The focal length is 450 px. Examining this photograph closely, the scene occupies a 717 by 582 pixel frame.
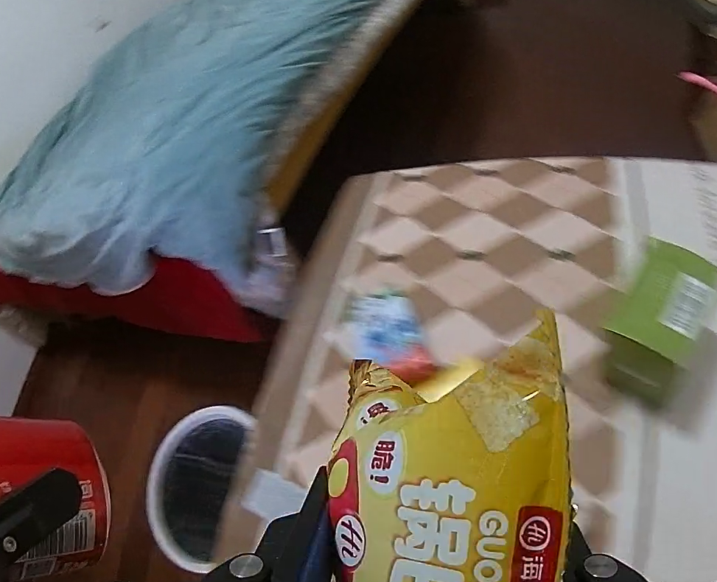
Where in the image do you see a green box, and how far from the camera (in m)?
[665, 320], 0.230 m

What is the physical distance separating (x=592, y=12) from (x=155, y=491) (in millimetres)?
2323

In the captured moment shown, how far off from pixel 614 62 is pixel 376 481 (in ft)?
5.62

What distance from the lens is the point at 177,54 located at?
4.783 ft

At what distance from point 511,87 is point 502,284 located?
1.26 metres

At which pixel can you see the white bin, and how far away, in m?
[201, 489], 0.696 m

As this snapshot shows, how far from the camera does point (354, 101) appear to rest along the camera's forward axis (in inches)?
66.68

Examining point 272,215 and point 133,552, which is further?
point 133,552

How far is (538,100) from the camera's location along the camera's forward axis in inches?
49.90

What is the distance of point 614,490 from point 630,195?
28.7cm

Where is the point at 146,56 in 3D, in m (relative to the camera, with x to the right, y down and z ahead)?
(-0.933, -1.033, 1.619)

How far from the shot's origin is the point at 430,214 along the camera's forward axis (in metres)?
0.47

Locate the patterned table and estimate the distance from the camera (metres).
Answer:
[499, 216], 0.432 metres

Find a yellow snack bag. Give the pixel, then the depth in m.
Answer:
(463, 526), 0.068 m

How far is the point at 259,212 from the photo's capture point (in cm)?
68.6

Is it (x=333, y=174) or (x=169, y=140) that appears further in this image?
(x=333, y=174)

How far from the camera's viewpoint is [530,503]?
63 millimetres

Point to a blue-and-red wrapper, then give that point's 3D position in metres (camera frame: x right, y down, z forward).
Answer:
(385, 327), at (0.022, 0.029, 0.366)

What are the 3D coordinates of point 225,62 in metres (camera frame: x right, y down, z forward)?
(-0.295, -0.498, 0.865)

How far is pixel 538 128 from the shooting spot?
1.18 meters

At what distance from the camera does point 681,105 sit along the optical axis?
103.4 centimetres

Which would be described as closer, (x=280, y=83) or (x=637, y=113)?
(x=280, y=83)
